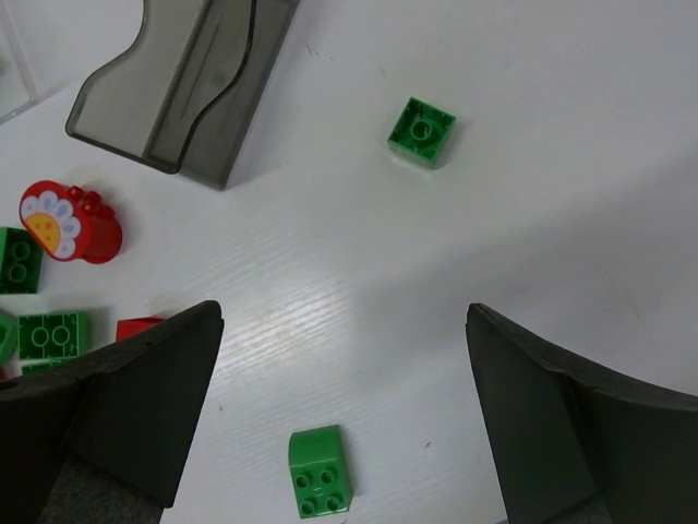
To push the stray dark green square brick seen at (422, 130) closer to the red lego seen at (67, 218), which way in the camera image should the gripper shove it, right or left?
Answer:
left
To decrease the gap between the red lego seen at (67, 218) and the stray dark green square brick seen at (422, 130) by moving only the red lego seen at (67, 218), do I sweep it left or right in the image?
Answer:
right
